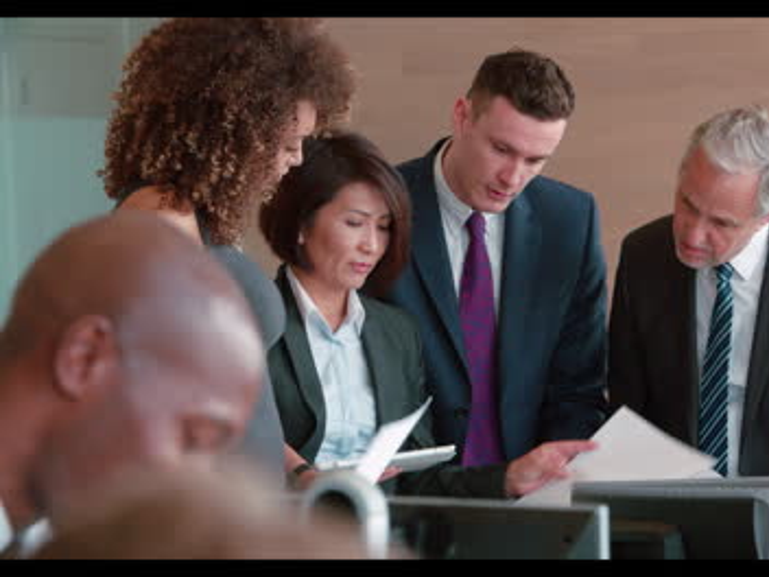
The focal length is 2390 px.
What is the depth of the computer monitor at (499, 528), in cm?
225.9
